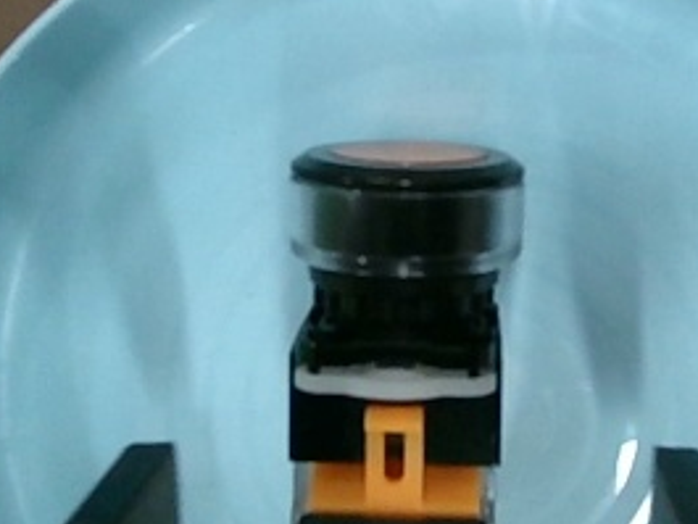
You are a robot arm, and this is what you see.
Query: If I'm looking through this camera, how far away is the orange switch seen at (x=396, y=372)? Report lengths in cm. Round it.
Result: It's about 14 centimetres away.
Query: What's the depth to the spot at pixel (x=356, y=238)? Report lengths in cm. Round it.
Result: Approximately 14 centimetres.
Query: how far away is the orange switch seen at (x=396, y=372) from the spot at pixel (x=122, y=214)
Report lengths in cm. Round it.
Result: Somewhere around 6 centimetres.
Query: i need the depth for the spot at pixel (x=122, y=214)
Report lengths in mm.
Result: It's 176 millimetres away.
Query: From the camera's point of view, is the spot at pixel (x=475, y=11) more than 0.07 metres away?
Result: yep
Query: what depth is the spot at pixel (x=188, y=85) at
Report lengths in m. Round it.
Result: About 0.17 metres from the camera.
